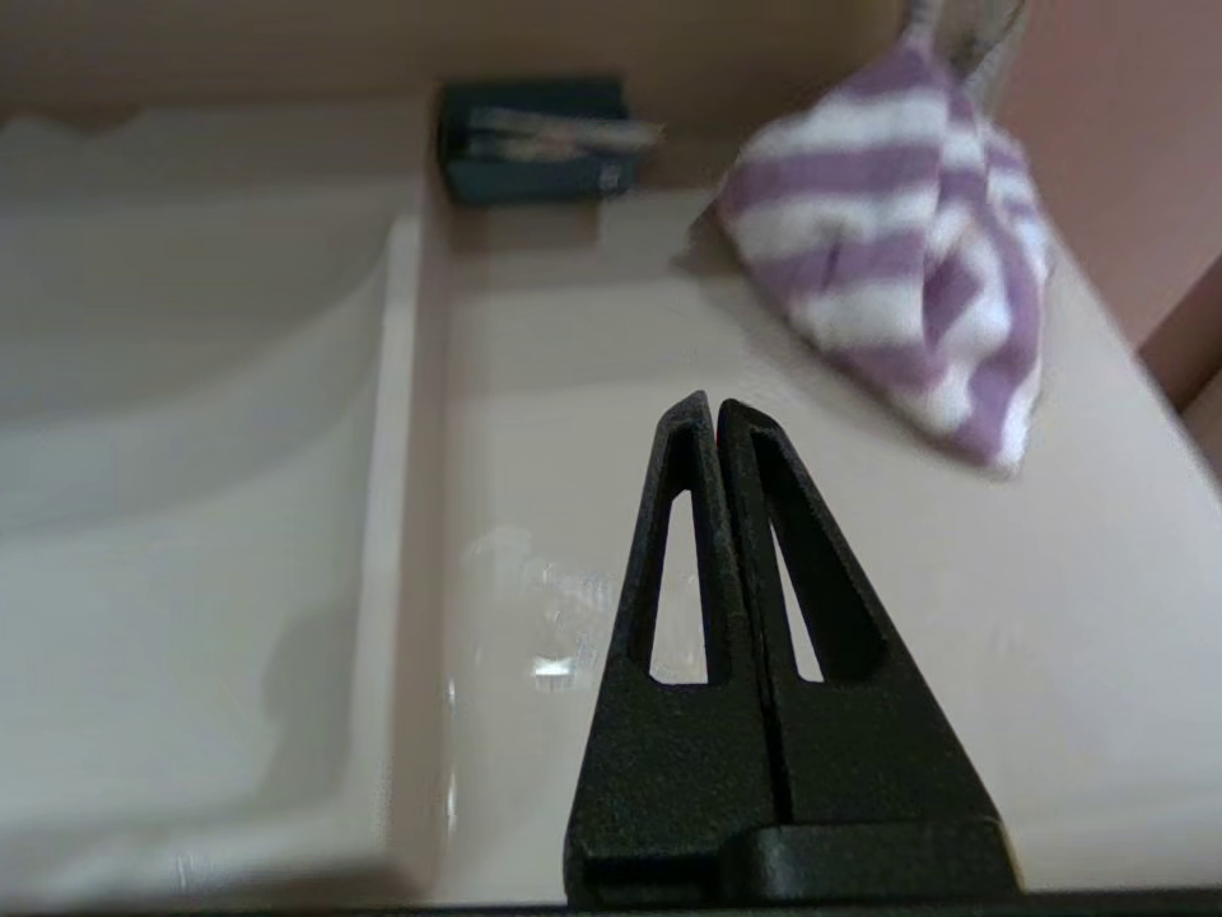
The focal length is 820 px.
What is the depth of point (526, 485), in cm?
39.0
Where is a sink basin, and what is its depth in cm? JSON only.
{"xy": [242, 367], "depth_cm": 44.0}
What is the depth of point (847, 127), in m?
0.392
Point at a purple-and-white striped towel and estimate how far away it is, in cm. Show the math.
Pixel: (876, 205)
Endpoints: (799, 114), (1037, 389)
Span in the image = √((1037 − 799)² + (389 − 114)²) = 364 px
True span ≈ 17.8 cm
Depth = focal length × true span ÷ span in the image = 820 × 17.8 ÷ 364 = 40.1 cm
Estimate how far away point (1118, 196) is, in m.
0.571
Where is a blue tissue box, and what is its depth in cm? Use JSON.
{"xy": [582, 97], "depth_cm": 46.4}
